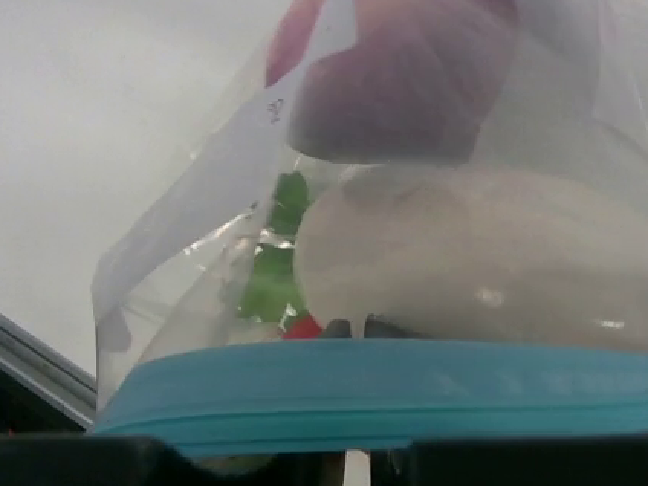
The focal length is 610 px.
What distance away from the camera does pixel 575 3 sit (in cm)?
18.8

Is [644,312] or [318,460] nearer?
[318,460]

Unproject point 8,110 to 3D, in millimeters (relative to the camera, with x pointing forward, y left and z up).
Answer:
(365, 181, 76)

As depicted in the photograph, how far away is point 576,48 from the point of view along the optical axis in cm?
19.4

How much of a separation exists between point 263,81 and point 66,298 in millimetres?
218

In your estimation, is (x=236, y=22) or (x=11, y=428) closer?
(x=236, y=22)

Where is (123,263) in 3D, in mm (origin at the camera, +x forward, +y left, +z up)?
(339, 109, -11)

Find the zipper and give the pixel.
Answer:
[469,390]

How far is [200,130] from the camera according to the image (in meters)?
0.289

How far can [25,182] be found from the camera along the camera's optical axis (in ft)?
1.241

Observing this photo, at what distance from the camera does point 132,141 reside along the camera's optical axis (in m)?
0.317

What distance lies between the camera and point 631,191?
19.8 centimetres

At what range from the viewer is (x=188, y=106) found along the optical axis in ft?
0.948

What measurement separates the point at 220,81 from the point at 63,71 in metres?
0.107

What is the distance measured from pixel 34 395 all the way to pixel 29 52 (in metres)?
0.233

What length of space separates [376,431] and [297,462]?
1.4 centimetres

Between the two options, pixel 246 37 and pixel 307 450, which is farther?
pixel 246 37

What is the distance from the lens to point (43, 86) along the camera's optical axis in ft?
1.120
